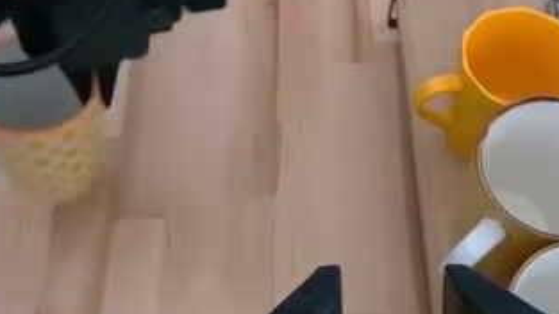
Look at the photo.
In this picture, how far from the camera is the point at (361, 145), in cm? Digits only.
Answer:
52.0
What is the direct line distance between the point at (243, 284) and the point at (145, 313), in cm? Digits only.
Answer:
7.8
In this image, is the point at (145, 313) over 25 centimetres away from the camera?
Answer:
yes
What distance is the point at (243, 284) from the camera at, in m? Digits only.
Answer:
0.466
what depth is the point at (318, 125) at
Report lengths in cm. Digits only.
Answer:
53.2
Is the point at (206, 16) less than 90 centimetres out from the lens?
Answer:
yes
